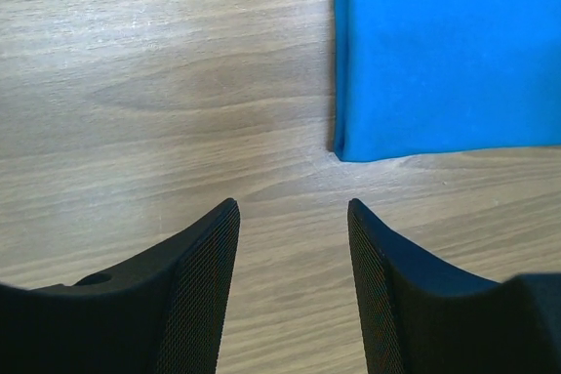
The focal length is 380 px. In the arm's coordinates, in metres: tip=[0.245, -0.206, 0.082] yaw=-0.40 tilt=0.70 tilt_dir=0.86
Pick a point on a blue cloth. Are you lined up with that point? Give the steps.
Blue cloth: at (476, 26)
Spot straight below the gripper: (265, 162)
Offset right in the picture: about 0.123 m
Offset up in the picture: about 0.075 m
Picture right, in the arm's axes = (cos(yaw), sin(yaw)) = (cos(-0.40), sin(-0.40)) = (0.921, -0.389)
Picture up, in the arm's axes = (-sin(yaw), cos(yaw)) = (0.389, 0.921)
Move = offset right * picture right + offset up * picture up = 0.123 * (0.921, -0.389) + 0.075 * (0.389, 0.921) = (0.142, 0.021) m
New position = tip + move = (0.245, -0.206) + (0.142, 0.021) = (0.387, -0.185) m
Distance to move = sqrt(0.142^2 + 0.021^2) = 0.144 m
Lined up (within 0.02 m)? 0.144 >= 0.02, so no
